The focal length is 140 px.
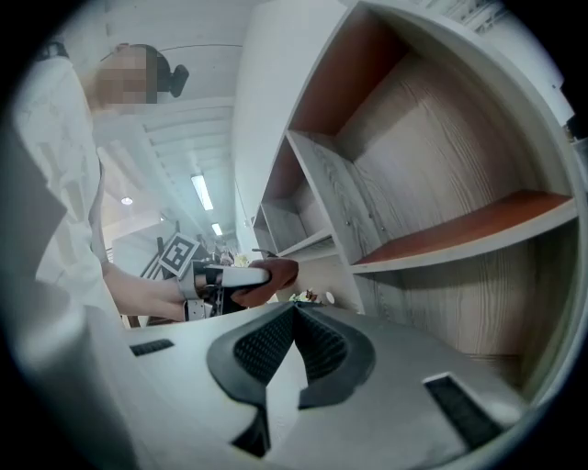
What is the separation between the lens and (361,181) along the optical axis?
27.0 centimetres

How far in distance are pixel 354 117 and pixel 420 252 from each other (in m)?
0.293

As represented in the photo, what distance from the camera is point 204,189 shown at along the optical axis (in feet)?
6.836

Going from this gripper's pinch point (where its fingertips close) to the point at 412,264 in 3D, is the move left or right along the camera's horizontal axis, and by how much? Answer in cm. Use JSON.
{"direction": "right", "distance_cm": 12.5}

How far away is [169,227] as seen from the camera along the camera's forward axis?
307.2cm

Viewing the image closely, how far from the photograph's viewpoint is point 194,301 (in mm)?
172

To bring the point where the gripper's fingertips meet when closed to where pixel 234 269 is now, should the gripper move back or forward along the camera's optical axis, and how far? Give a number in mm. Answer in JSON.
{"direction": "forward", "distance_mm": 94}

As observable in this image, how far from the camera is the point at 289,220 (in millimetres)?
537

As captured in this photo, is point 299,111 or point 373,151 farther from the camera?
point 373,151

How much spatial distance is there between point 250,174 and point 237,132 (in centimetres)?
64.9

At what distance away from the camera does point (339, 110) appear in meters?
0.218

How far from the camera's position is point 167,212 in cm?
261.4

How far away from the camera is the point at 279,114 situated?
0.488 metres

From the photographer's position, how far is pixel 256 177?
3.253 feet

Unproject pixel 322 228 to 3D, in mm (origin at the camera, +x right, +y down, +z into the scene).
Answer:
(94, -11, 443)

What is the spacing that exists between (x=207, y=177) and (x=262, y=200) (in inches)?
97.50

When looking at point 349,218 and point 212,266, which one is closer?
point 212,266

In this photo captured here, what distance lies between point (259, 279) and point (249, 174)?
1178 mm

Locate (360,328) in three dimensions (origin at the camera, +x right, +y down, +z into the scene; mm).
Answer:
(35, 52, 61)

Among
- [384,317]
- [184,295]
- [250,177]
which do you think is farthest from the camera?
[250,177]

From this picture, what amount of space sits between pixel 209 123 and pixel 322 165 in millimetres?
2080

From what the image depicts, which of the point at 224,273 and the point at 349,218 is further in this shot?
the point at 349,218

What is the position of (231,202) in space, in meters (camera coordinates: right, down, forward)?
(-1.565, -0.726, 3.244)

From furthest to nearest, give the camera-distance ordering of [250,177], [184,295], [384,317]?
1. [250,177]
2. [384,317]
3. [184,295]

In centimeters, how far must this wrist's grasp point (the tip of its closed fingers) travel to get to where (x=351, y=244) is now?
14.3

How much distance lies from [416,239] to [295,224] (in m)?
0.417

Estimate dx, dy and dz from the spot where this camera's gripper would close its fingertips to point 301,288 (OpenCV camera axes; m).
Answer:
(0.050, 0.260, 0.618)
